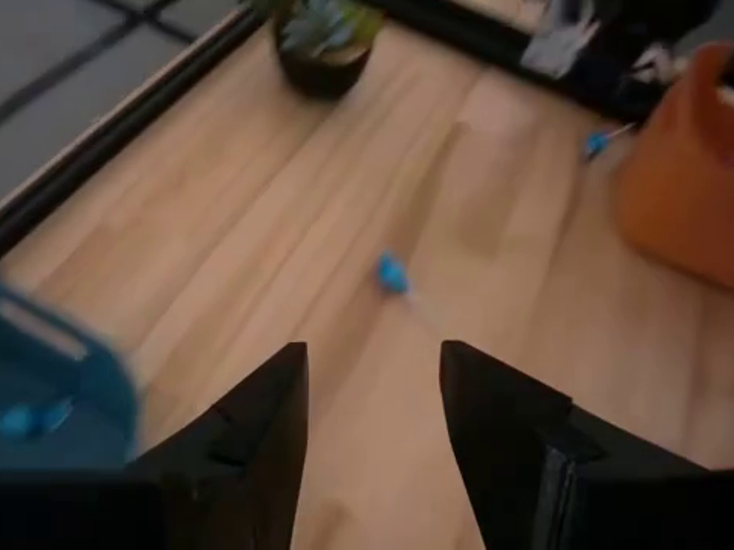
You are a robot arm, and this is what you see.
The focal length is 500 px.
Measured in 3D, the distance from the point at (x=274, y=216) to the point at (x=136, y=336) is 152mm.
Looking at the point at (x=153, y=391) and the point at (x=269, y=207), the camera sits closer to the point at (x=153, y=391).
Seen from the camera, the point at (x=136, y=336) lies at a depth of 346mm.
